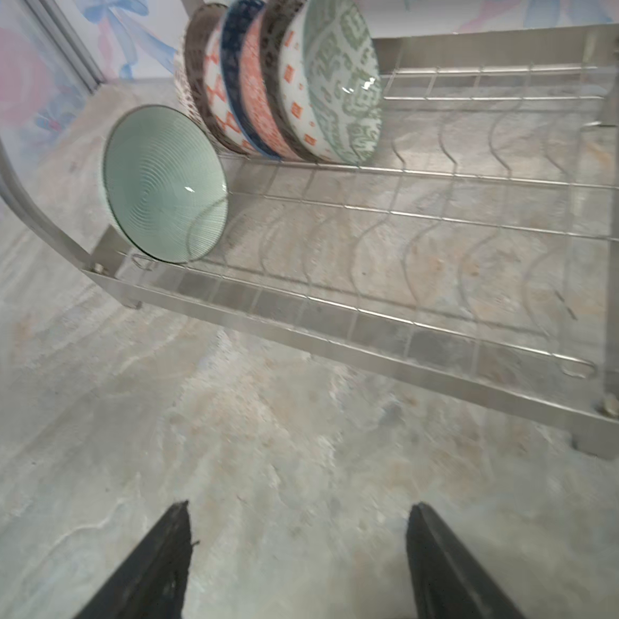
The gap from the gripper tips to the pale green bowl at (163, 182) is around twenty-eight centimetres.
